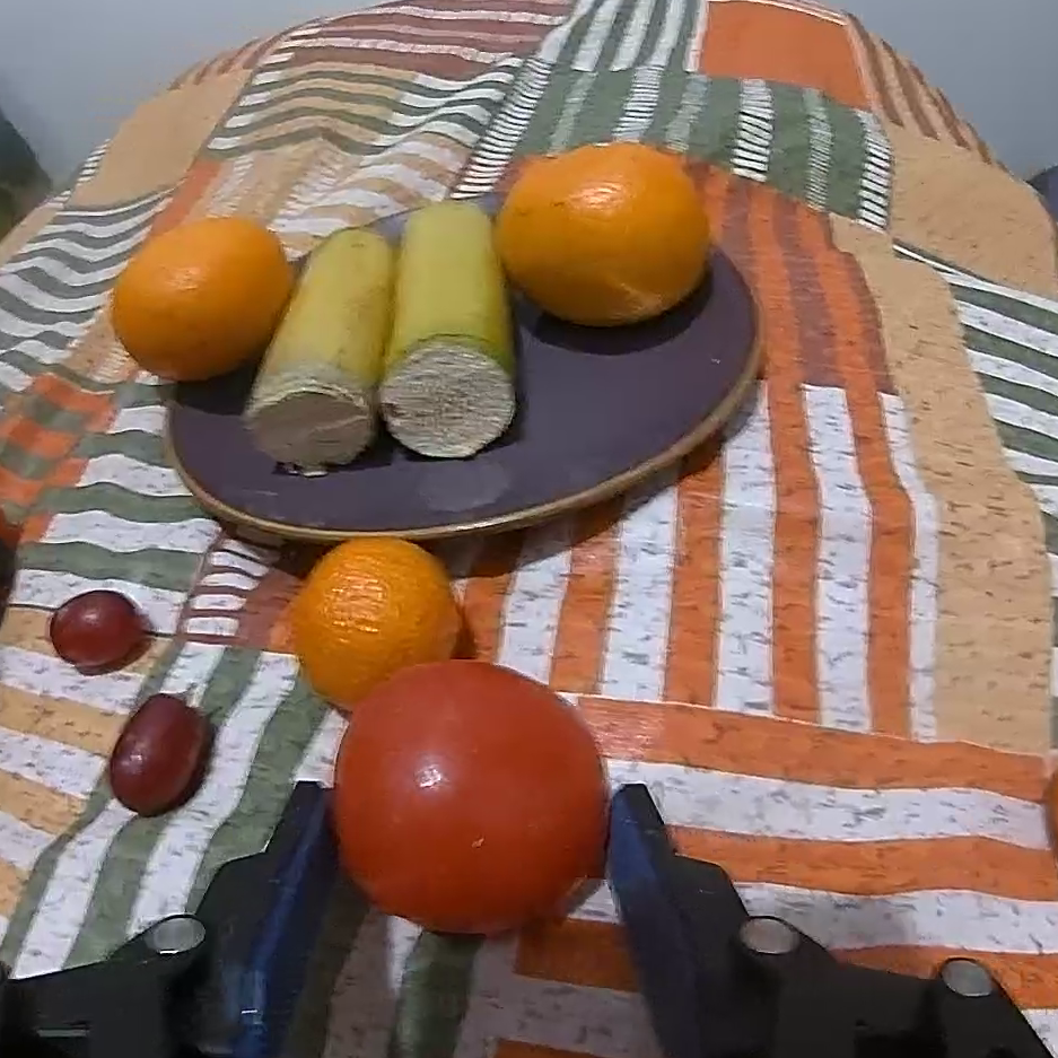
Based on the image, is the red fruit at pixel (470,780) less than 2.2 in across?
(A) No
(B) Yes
B

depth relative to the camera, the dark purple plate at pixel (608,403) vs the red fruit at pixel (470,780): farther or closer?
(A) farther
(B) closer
A

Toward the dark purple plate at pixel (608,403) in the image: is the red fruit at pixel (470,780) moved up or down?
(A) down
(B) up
B

